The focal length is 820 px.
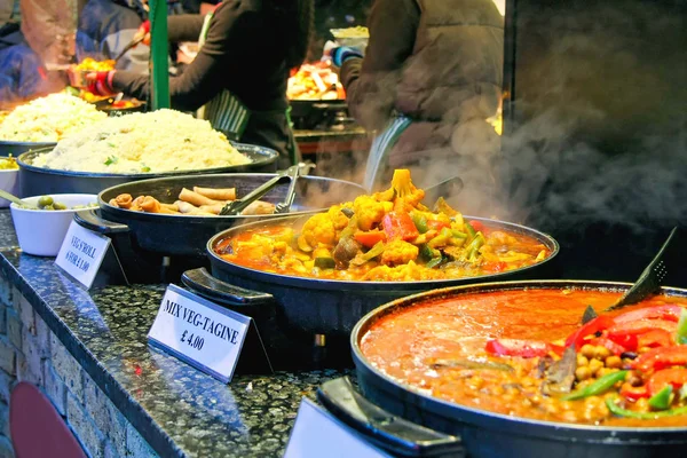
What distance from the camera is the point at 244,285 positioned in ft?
5.16

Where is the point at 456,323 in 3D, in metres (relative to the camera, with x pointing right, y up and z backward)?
(0.18, -0.15, -1.28)

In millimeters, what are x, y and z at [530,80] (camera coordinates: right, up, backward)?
(519, 411, -2262)

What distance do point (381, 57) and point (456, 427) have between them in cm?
331

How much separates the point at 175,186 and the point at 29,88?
5.34m

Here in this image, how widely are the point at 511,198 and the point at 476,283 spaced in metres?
0.95

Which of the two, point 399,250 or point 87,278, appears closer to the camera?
point 399,250

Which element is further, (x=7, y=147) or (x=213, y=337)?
(x=7, y=147)

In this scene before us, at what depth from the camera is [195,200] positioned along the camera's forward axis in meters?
2.46

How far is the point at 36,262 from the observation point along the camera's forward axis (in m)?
2.54

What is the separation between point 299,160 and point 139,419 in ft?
13.9

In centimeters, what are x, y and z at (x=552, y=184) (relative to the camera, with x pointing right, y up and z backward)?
(58, 12, -225)

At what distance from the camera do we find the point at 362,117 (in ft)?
14.3

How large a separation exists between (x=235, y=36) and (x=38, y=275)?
246 cm

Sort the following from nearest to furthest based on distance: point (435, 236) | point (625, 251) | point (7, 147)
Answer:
point (435, 236) < point (625, 251) < point (7, 147)

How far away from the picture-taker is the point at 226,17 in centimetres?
451

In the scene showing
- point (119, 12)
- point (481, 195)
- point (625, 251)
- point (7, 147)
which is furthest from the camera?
point (119, 12)

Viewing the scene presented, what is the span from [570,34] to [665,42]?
0.27m

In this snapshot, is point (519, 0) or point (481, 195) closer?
point (519, 0)

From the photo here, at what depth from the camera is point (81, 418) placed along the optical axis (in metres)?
2.16

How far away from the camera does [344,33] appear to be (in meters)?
6.35

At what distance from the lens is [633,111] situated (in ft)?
6.70

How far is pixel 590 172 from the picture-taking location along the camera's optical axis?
216cm
